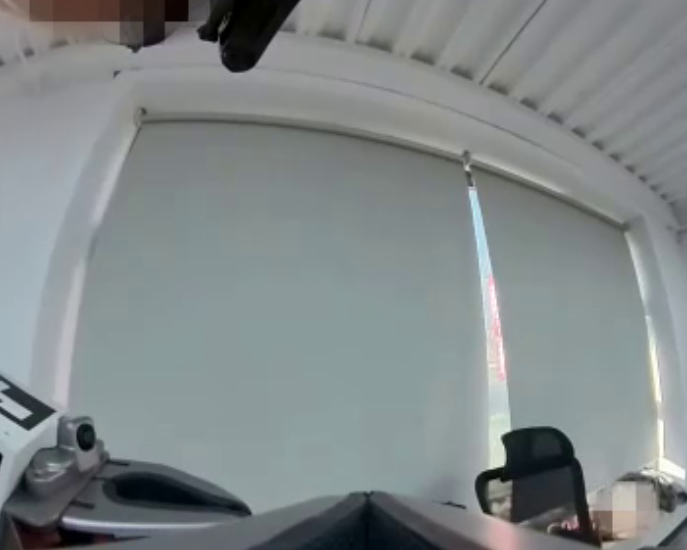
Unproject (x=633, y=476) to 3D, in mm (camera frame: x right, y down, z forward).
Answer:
(1837, 1147, 1081)

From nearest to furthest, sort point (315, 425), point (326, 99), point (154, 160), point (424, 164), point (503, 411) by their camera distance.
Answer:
point (315, 425) < point (503, 411) < point (154, 160) < point (326, 99) < point (424, 164)

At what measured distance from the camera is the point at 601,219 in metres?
2.064

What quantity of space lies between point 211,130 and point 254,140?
0.232 meters

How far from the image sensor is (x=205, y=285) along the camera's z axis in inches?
44.64

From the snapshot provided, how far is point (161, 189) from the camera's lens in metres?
1.269

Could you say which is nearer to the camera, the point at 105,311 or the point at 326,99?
the point at 105,311

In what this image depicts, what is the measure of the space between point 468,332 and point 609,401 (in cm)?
121.0

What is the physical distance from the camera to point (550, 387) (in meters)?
1.283

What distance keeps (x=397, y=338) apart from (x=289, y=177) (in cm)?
89.6

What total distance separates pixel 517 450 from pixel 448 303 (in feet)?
2.348

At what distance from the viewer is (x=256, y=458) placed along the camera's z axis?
91.3 cm

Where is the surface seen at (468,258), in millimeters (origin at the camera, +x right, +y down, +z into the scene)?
(637, -103, 1480)

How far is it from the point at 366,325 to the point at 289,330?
0.314 m

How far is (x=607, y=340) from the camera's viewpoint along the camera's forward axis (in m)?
1.543

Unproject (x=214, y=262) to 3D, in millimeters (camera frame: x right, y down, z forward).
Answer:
(-517, -64, 1183)

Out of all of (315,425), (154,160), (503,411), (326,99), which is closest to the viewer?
(315,425)

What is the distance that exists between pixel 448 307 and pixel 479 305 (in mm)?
191

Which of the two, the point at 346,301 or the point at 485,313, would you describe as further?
the point at 485,313

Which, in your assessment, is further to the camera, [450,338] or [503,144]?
[503,144]

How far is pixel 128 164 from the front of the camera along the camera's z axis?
1292mm

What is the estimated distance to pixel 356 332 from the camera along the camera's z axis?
1.188m

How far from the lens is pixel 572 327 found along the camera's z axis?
1.488m
